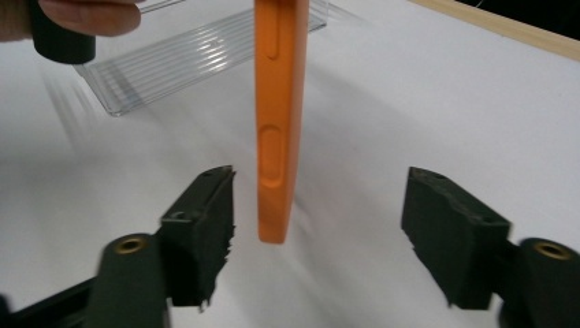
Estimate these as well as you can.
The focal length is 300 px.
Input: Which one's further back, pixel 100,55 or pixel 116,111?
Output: Pixel 100,55.
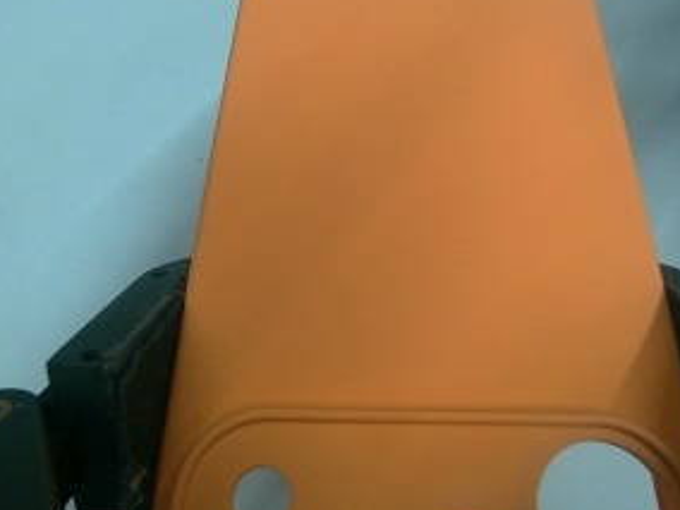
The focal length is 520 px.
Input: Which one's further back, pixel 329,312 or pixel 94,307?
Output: Pixel 94,307.
